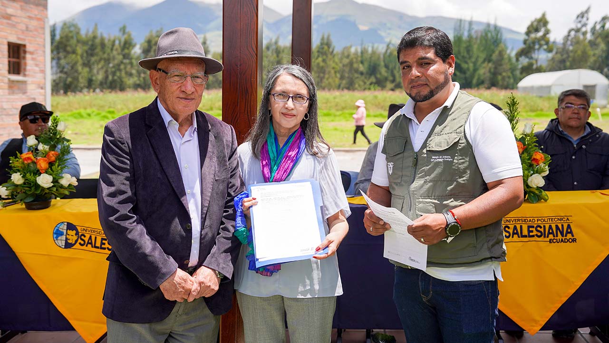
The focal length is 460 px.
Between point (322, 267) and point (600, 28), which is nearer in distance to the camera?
point (322, 267)

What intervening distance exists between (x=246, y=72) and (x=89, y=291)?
1.85 meters

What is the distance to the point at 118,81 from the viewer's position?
29766mm

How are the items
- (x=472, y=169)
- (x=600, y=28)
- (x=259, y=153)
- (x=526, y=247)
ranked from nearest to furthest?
(x=472, y=169), (x=259, y=153), (x=526, y=247), (x=600, y=28)

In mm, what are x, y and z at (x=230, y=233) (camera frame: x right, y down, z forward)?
(-311, 262, 1933)

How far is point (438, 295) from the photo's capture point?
6.13 feet

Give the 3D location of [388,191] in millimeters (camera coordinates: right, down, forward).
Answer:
(394, 95, 2158)

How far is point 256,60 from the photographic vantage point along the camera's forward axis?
2.58m

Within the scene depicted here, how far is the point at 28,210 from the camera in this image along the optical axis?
3.17 meters

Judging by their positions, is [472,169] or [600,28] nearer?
[472,169]

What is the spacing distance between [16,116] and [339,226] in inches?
619

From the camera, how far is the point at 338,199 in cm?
209

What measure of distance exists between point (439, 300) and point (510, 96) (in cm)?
208

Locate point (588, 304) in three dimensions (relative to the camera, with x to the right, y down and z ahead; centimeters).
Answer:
(200, 93, 324)

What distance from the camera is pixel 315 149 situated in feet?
6.91

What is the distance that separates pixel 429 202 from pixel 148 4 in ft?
273

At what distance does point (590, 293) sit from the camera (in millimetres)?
3234

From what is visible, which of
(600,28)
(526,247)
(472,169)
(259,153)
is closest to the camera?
(472,169)

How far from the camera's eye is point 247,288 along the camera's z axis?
2000mm

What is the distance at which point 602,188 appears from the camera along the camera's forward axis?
14.2ft

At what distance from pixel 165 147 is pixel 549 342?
3.26 metres

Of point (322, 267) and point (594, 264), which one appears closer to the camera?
point (322, 267)

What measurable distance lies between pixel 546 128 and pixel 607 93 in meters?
25.5
